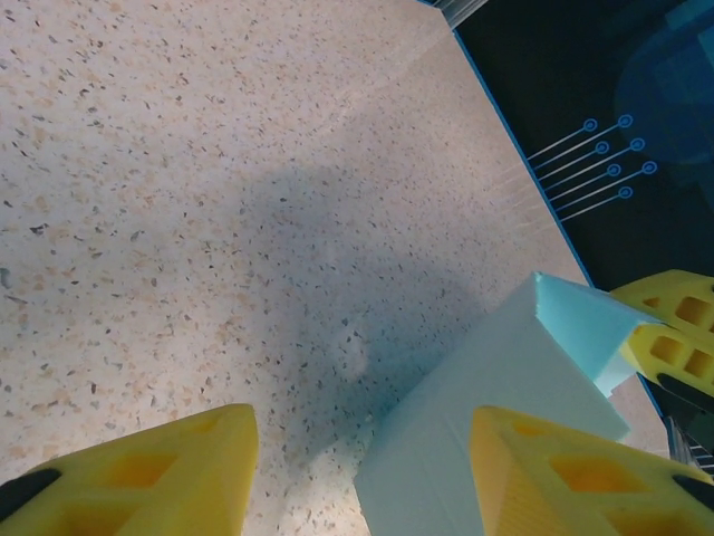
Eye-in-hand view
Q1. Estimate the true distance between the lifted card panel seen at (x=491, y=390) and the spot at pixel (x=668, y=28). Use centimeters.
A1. around 63.4 centimeters

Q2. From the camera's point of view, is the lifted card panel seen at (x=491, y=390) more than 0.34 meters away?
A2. no

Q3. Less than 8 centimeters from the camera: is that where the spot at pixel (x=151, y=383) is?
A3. no

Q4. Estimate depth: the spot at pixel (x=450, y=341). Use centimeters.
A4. around 29.0 centimeters

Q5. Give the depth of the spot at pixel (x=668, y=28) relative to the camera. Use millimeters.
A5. around 543 millimeters

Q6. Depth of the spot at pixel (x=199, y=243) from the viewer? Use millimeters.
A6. around 177 millimeters

